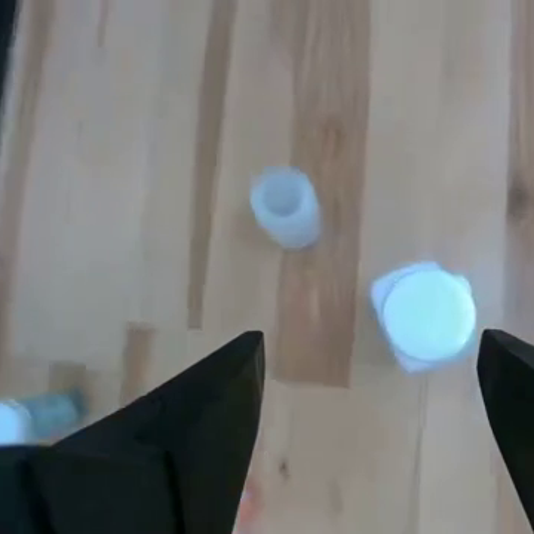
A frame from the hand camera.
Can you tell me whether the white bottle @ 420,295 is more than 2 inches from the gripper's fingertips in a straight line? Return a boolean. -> true
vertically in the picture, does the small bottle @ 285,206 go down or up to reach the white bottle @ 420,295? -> down
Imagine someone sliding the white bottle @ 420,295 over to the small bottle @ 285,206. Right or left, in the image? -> left
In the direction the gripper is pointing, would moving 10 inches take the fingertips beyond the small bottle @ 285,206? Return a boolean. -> true
